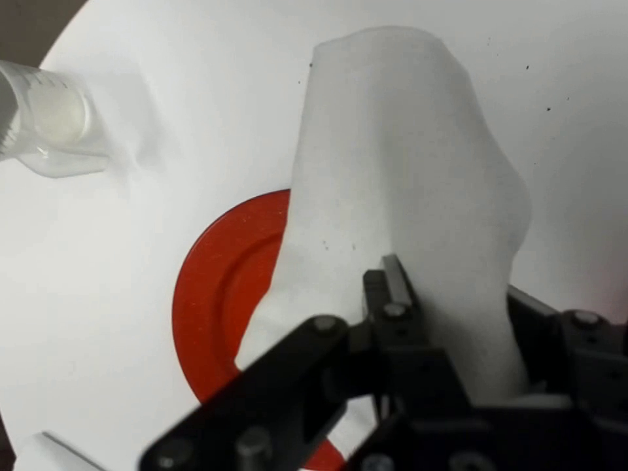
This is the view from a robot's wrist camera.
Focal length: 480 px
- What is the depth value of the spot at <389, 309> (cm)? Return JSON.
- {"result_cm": 12.2}
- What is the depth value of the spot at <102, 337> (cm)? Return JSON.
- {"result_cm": 51.7}
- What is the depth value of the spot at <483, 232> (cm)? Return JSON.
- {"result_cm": 14.2}
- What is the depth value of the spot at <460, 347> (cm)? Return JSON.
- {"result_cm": 12.9}
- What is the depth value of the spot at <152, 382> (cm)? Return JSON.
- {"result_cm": 51.6}
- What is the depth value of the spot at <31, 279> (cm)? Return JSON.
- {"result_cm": 52.0}
